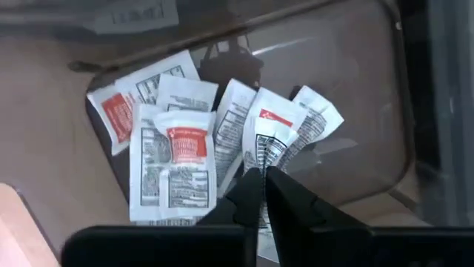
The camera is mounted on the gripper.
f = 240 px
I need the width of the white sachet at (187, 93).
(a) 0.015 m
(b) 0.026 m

(a) 0.015 m

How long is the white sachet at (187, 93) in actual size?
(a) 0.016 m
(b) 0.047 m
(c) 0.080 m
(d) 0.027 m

(d) 0.027 m

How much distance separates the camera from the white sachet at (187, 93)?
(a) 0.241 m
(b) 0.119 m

(b) 0.119 m

